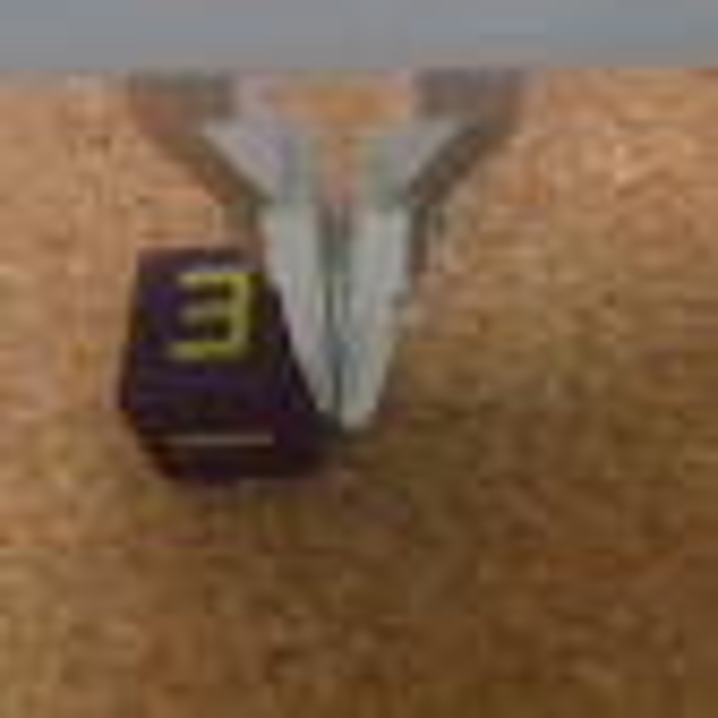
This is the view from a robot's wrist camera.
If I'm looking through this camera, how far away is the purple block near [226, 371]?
The purple block near [226, 371] is at a depth of 17.3 centimetres.
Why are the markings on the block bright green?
They aren't green; they're yellow
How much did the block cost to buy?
Can't tell from the photo
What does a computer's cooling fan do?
It moves air through the computer to carry heat away from its parts.
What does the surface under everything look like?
Speckled brown, like cork
